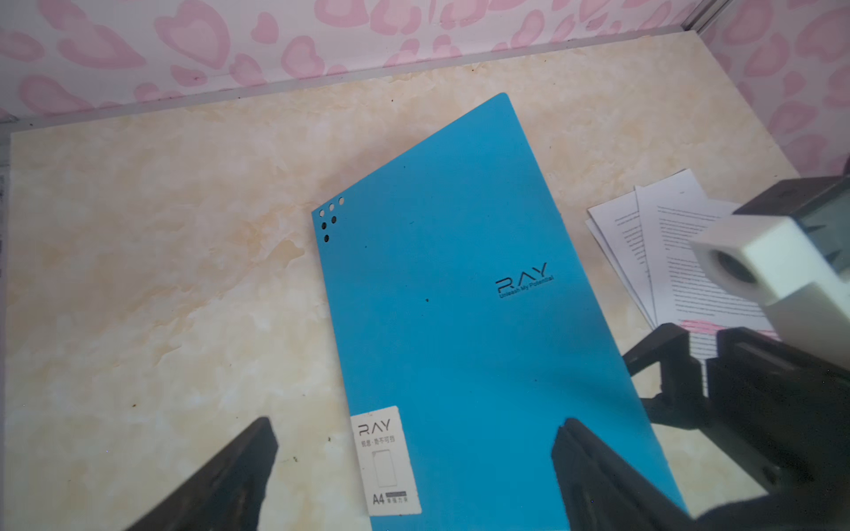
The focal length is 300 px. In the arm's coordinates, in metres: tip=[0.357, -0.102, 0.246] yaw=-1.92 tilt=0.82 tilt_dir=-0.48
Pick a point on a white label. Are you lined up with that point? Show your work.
White label: pixel (379, 434)
Going straight down, the gripper lands at: (382, 401)
Gap right in the image ≈ -0.002 m
Gap up in the image ≈ -0.027 m
Image right, in the arm's axes = (cos(yaw), sin(yaw)) = (cos(-1.92), sin(-1.92)) = (-0.342, -0.940)
Image up, in the arm's axes = (-sin(yaw), cos(yaw)) = (0.940, -0.342)
Move = gap right × image right + gap up × image up = -0.002 × (-0.342, -0.940) + (-0.027) × (0.940, -0.342) = (-0.025, 0.011) m
New position = tip + move = (0.357, -0.102) + (-0.025, 0.011) = (0.332, -0.091) m
Length of the move = √((-0.025)² + 0.011²) = 0.027 m
Lined up (within 0.02 m)? 0.027 ≥ 0.02, so no
